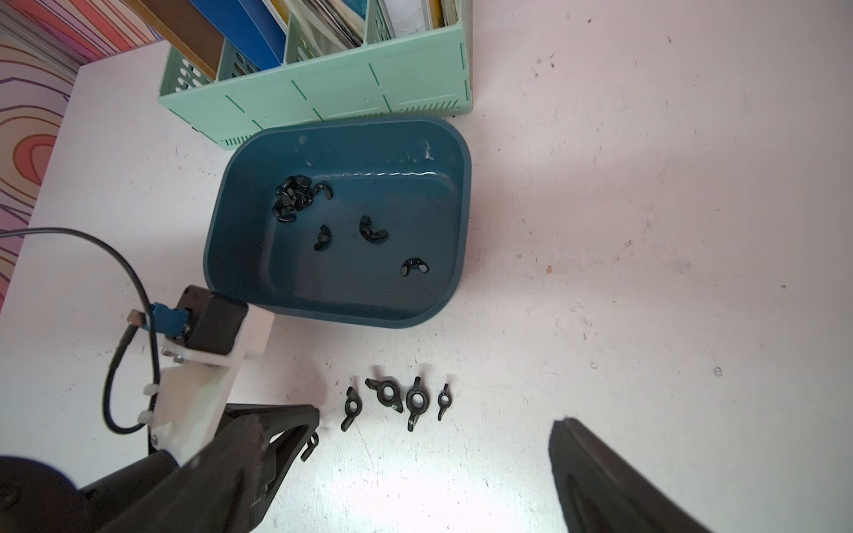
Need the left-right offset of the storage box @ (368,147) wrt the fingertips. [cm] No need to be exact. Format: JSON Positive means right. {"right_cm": -5}
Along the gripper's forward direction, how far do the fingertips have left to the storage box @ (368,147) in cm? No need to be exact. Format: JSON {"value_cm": 25}
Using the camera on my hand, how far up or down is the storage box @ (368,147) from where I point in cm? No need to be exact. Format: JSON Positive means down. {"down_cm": -5}
